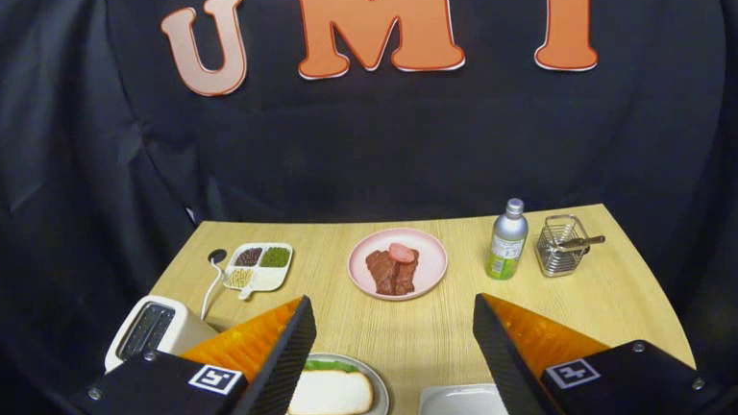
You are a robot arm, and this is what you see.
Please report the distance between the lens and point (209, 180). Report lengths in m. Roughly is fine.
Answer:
Maybe 1.05 m.
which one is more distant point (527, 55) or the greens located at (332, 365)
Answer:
Point (527, 55) is farther.
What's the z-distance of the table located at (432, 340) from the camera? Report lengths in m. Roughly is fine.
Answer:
That's 0.49 m.
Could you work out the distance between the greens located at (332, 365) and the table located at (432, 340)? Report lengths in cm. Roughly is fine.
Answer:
I get 17 cm.
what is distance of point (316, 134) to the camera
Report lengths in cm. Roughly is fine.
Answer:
It's roughly 77 cm from the lens.
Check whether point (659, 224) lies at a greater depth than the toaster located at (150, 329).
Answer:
Yes.
